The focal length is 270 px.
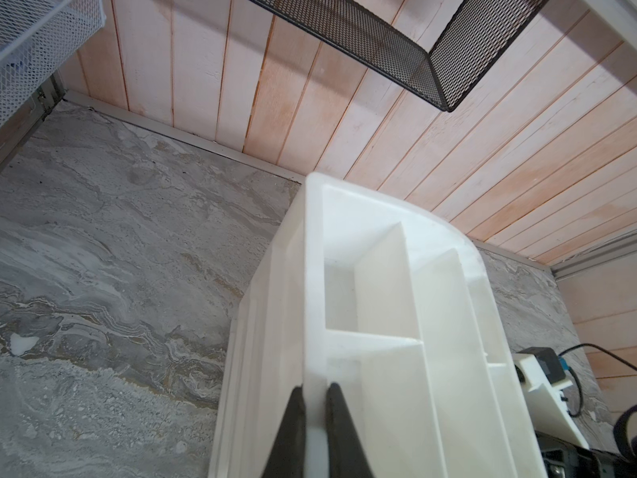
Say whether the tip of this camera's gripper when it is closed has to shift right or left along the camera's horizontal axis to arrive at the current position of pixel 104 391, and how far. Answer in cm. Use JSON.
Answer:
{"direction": "left", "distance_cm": 21.0}

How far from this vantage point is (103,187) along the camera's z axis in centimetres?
34.8

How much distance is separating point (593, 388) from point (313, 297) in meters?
0.80

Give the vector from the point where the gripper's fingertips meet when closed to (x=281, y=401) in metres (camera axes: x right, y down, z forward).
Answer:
(-0.015, 0.011, 0.016)

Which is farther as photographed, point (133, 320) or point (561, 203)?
point (561, 203)

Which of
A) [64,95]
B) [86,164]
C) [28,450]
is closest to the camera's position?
[28,450]

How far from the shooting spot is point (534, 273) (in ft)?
2.24

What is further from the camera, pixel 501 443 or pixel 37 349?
pixel 37 349

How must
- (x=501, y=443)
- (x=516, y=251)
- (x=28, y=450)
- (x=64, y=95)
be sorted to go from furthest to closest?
(x=516, y=251), (x=64, y=95), (x=28, y=450), (x=501, y=443)

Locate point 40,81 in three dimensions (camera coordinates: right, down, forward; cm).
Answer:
(-25.1, -13.4, 24.2)

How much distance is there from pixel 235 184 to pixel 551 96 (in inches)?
19.54

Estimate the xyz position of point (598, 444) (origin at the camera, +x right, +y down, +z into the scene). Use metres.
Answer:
(0.531, 0.364, 0.503)

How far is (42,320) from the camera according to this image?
0.867ft

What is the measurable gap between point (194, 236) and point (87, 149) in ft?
0.59

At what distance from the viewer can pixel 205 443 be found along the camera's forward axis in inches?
10.70

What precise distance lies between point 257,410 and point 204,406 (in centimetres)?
19.7

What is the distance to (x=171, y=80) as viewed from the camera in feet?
1.32

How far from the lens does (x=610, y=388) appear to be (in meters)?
0.61

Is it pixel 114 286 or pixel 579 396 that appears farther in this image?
pixel 579 396

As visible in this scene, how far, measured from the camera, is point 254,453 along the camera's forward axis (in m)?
0.13

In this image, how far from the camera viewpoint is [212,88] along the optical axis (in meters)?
0.41

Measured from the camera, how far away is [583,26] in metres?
0.34

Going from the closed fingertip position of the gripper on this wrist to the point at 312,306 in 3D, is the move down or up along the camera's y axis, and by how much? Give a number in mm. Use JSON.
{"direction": "up", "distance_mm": 29}

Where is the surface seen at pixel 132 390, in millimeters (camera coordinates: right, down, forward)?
(-190, 145, 268)

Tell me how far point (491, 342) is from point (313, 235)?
0.475 feet

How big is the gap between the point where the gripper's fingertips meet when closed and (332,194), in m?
0.09

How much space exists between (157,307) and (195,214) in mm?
129
